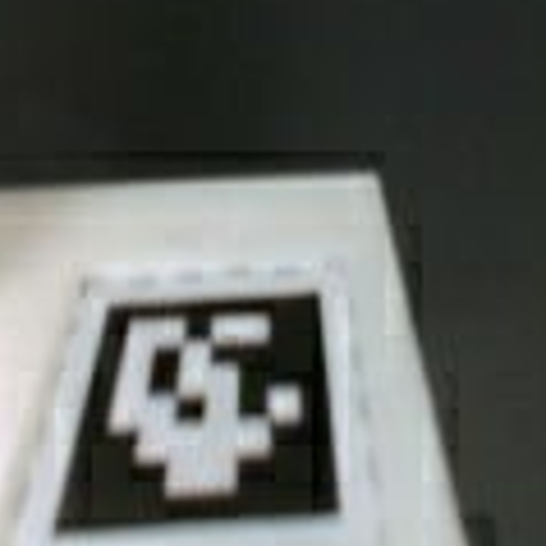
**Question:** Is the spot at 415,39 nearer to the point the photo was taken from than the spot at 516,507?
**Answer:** yes

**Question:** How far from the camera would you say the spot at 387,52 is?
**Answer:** Roughly 13.8 centimeters.

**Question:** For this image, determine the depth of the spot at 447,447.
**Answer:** It's roughly 15.9 centimeters from the lens.

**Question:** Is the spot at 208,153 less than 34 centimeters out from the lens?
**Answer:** yes

